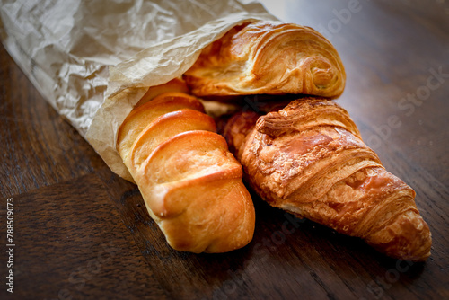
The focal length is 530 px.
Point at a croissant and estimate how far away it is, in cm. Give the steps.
Position in the image: (328, 175)
Endpoints: (236, 114), (430, 245)
Apparent span = √((430 - 236)² + (245 - 114)²) = 234 px
True span ≈ 12.6 cm
Depth = focal length × true span / apparent span = 530 × 12.6 / 234 = 28.5 cm
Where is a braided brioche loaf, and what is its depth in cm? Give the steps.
Position in the image: (187, 174)
Endpoints: (144, 97), (230, 250)
Apparent span = √((230 - 144)² + (250 - 97)²) = 176 px
True span ≈ 9.4 cm
Depth = focal length × true span / apparent span = 530 × 9.4 / 176 = 28.3 cm
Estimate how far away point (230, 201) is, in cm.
28.2
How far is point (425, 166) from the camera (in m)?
0.35
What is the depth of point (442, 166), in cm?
35.2
